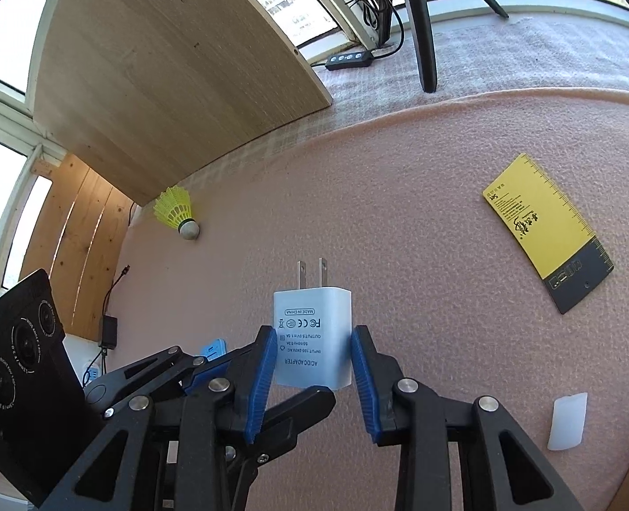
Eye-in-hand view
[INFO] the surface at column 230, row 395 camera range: 7.0 centimeters.
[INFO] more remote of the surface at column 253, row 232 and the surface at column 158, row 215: The surface at column 158, row 215.
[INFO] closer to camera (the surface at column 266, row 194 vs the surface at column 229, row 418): The surface at column 229, row 418.
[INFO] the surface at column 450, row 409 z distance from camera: 6.7 centimeters.
